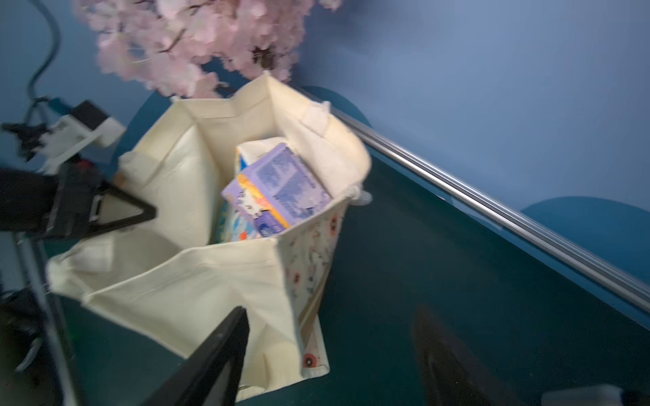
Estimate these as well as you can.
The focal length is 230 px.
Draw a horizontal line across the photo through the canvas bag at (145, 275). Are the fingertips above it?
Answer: no
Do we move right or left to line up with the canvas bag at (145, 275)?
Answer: left
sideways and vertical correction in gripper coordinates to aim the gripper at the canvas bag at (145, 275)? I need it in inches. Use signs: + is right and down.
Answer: (-6.0, 1.9)
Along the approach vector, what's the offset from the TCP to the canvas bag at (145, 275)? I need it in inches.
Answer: 3.0
